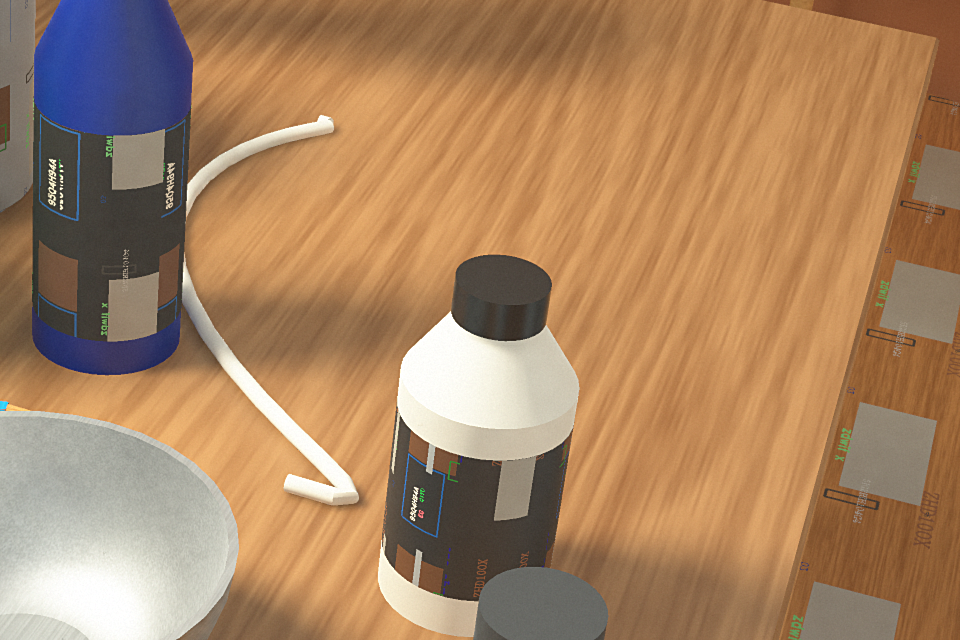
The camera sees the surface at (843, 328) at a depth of 0.919 metres.
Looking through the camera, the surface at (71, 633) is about 0.700 metres away.
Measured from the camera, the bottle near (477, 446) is 0.687 metres away.
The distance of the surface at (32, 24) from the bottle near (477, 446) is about 0.315 metres.
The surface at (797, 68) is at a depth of 1.133 metres.
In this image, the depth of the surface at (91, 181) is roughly 0.787 metres.
